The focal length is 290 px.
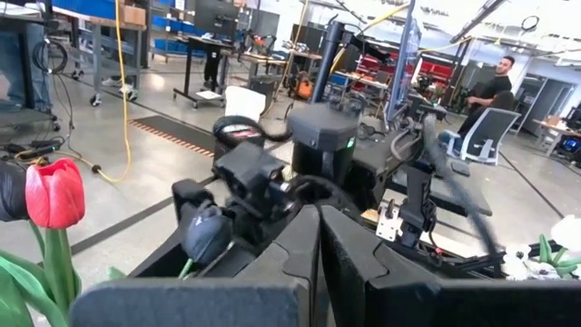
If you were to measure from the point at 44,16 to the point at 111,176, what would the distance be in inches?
54.43

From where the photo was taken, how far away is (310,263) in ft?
0.209

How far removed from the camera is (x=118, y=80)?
4215 millimetres

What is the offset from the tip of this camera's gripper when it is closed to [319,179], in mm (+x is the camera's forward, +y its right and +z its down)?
(163, 14, -7)

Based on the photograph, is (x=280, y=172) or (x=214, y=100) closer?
(x=280, y=172)

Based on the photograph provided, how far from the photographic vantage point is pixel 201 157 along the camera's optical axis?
115.72 inches

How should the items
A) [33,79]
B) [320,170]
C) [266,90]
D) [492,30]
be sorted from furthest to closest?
[492,30] → [266,90] → [33,79] → [320,170]

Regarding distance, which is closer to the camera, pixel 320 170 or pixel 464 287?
pixel 464 287

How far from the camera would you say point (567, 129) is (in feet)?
17.510

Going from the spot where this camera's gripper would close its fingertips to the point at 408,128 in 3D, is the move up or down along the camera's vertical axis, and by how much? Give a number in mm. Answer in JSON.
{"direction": "up", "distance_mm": 80}

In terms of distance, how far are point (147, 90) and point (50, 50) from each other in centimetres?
203.9

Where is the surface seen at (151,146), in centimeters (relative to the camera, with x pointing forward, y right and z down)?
(290.9, -141.0, -19.4)

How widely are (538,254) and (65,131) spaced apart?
346.3 centimetres

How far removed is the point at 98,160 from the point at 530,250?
285.6 centimetres

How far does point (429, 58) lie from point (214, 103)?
3946 mm

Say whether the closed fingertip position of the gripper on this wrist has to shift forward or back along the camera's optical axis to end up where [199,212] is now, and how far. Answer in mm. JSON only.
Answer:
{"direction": "forward", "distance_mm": 142}

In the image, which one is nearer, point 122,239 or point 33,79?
point 122,239

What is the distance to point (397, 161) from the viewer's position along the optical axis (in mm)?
416

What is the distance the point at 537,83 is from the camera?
17.512 ft

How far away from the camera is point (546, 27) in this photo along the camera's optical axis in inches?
189.43

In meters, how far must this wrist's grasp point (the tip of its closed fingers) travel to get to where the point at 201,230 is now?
0.157

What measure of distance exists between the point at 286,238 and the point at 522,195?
16.009 feet

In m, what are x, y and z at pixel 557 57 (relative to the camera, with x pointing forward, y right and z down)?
(5.102, 4.636, -1.900)

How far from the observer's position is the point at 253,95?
3.219m

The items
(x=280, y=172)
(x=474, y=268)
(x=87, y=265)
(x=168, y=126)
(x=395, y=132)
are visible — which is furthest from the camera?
(x=168, y=126)

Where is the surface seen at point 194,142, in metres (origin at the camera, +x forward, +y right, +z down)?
(3.226, -1.080, -0.264)

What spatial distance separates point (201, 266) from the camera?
239 millimetres
